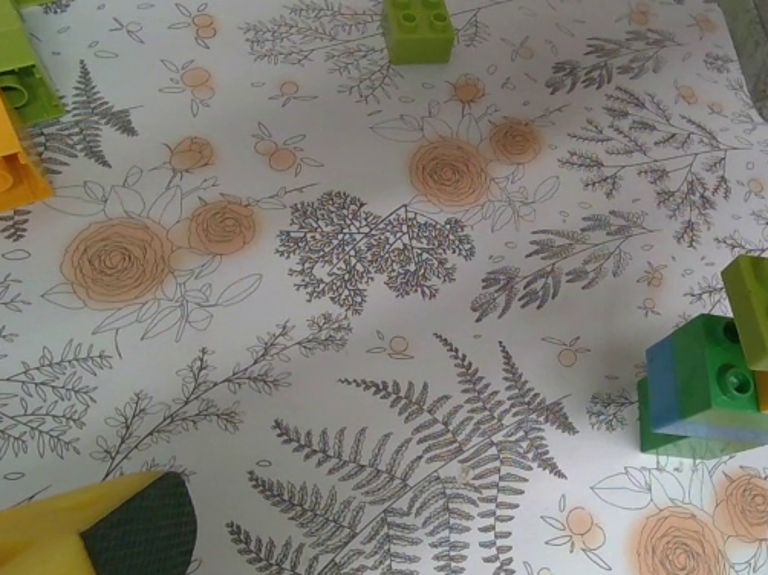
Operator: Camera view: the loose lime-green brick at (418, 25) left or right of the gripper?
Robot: left
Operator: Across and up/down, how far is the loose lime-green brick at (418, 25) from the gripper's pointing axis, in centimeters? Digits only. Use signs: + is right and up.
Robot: (-2.8, 5.6)
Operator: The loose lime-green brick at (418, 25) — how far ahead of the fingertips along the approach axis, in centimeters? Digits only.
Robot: 25.8
